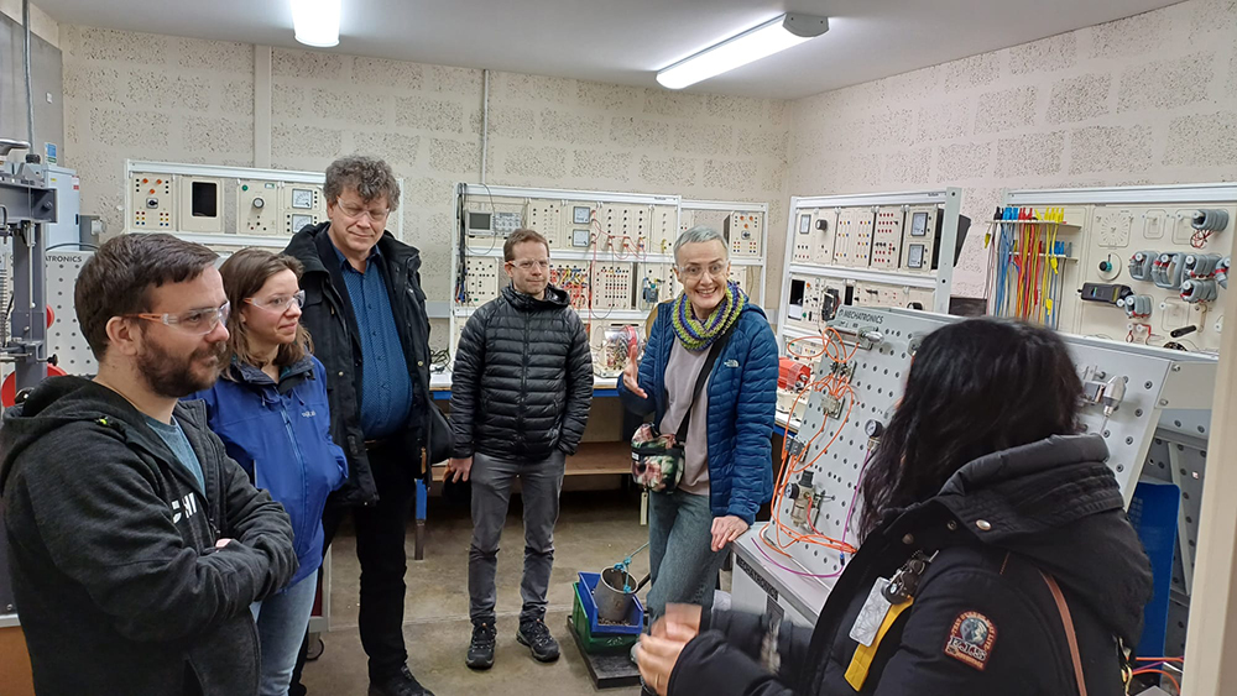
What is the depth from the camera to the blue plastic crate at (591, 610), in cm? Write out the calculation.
Edge pixels: (577, 604), (643, 604)
Actual size across the view ≈ 26.5 cm
Size in pixels = 643 - 577 = 66 px
Focal length ≈ 790 px
Depth = focal length × actual size / size in pixels = 790 × 26.5 / 66 = 317.2 cm
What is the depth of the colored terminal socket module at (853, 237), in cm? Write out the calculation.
Edge pixels: (857, 207), (850, 266)
Actual size across the view ≈ 29.0 cm
Size in pixels = √((857 - 850)² + (266 - 207)²) = 59 px
Depth = focal length × actual size / size in pixels = 790 × 29.0 / 59 = 388.3 cm
